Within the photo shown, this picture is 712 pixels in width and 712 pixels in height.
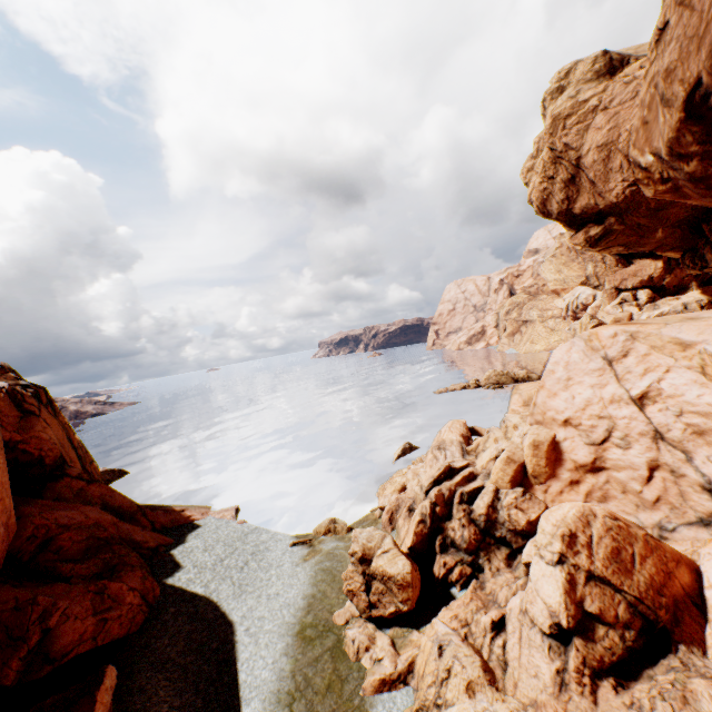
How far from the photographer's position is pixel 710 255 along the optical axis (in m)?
36.4

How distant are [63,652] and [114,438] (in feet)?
239

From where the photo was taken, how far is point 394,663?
12273 mm

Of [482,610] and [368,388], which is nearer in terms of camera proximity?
[482,610]

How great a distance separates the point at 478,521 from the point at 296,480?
69.5 ft

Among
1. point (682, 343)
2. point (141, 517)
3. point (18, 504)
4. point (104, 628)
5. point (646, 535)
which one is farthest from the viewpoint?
point (141, 517)

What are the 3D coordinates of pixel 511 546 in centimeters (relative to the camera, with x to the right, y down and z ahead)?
(679, 834, 1557)

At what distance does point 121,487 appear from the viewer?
40.6m

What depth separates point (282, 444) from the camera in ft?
152

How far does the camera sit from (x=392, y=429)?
44031 mm

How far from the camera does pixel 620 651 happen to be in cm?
880

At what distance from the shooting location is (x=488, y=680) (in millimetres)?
10484

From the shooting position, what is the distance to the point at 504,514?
15.3 metres

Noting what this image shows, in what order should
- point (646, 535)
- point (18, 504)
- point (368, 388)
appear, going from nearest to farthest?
point (646, 535)
point (18, 504)
point (368, 388)

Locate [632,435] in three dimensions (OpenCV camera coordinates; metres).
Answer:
(10.19, 2.93, 13.12)

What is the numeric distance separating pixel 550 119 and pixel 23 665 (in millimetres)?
54630

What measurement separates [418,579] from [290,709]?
6.19 m

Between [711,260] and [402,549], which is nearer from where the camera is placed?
[402,549]

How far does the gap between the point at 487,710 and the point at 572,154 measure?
45127 millimetres

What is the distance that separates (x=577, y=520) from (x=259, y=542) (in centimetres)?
1908

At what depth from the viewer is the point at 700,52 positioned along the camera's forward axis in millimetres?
8250

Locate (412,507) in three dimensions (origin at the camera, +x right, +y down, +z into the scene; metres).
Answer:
(3.04, 8.22, 19.27)

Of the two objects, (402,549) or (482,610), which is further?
(402,549)
